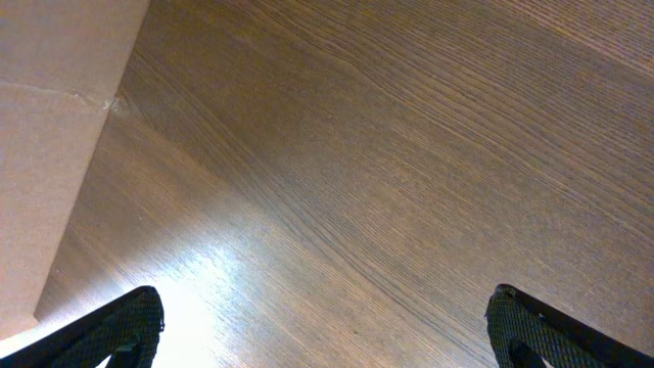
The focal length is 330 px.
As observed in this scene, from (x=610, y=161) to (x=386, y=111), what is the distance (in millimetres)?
184

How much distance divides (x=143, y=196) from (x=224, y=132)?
0.15 meters

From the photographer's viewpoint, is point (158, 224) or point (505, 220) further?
point (158, 224)

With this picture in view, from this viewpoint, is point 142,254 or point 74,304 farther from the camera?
point 74,304

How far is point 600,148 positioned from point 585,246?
0.08m

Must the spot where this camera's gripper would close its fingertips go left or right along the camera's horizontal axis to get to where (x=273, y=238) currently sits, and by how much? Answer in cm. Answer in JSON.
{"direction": "left", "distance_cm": 6.0}

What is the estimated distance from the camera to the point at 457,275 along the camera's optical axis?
0.999ft

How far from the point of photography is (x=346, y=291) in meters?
0.34

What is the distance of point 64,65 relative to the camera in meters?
0.36

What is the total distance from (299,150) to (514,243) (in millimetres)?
220

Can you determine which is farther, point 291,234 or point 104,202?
point 104,202

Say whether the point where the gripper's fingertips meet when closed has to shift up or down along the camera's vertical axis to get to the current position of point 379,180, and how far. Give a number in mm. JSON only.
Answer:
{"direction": "up", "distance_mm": 38}

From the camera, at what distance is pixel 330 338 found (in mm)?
353

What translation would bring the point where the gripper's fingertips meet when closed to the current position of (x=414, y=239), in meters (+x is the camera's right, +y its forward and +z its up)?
(0.083, 0.220, -0.018)

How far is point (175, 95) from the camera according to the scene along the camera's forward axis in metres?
0.40

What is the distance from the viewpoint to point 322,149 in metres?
0.34

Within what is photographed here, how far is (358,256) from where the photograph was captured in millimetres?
336

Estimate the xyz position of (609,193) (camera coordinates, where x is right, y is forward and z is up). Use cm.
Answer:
(22.3, 26.1, -0.7)

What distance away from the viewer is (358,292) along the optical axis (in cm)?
33.9

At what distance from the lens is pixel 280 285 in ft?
1.21

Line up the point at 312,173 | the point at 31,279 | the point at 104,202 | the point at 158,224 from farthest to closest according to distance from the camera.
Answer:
the point at 31,279, the point at 104,202, the point at 158,224, the point at 312,173

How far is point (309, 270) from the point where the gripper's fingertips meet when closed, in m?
0.27

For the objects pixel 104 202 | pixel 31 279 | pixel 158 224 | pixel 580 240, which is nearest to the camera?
pixel 580 240

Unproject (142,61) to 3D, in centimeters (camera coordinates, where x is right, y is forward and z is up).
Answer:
(-23.3, 41.3, 15.4)

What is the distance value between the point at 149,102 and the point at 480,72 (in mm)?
379

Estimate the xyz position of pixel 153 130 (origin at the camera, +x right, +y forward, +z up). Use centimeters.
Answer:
(-22.0, 41.5, 6.8)

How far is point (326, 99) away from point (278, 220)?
0.14 meters
